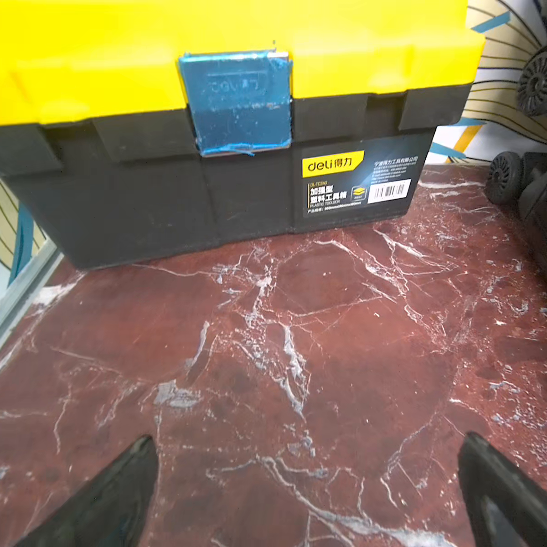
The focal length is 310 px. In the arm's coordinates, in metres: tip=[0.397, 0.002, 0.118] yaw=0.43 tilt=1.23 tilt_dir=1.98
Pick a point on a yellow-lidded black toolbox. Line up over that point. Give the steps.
Yellow-lidded black toolbox: at (179, 94)
Spot straight below the gripper: (299, 508)
Gap right in the picture ≈ -0.080 m
Gap up in the picture ≈ 0.170 m
Picture right, in the arm's axes = (cos(yaw), sin(yaw)) = (cos(0.43), sin(0.43)) = (0.909, 0.417)
Picture up, in the arm's axes = (-sin(yaw), cos(yaw)) = (-0.417, 0.909)
Move = gap right × picture right + gap up × picture up = -0.080 × (0.909, 0.417) + 0.170 × (-0.417, 0.909) = (-0.144, 0.121) m
Target = tip + move = (0.397, 0.002) + (-0.144, 0.121) = (0.253, 0.123) m
Length of the move = √((-0.144)² + 0.121²) = 0.188 m
Lined up before the move (within 0.02 m)? 0.188 ≥ 0.02, so no
